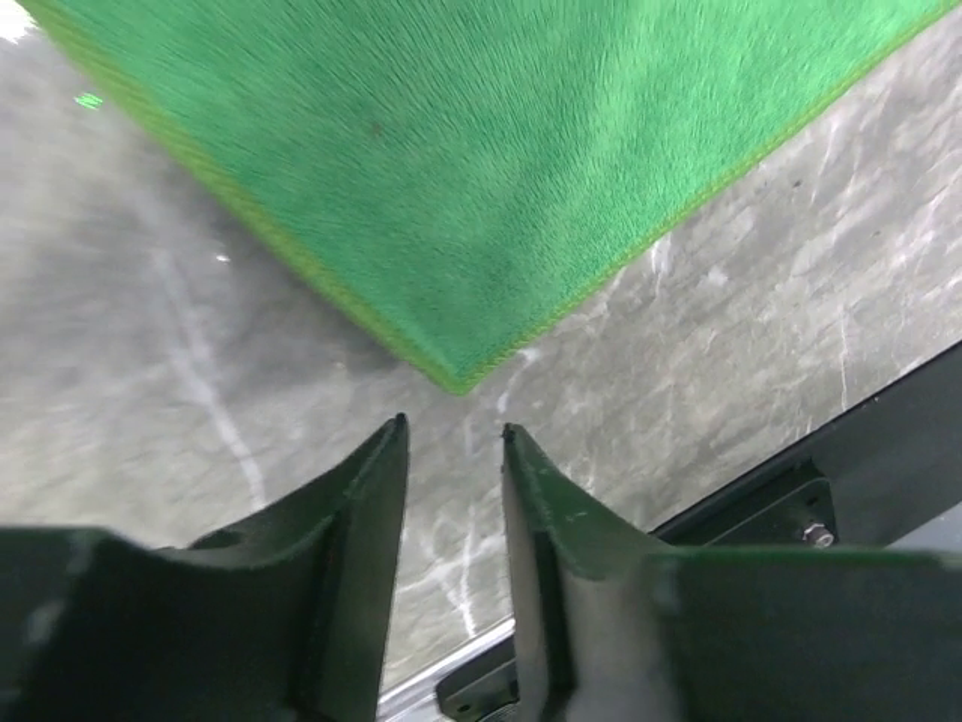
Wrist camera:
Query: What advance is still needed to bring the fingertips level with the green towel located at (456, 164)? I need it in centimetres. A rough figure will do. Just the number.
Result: 4
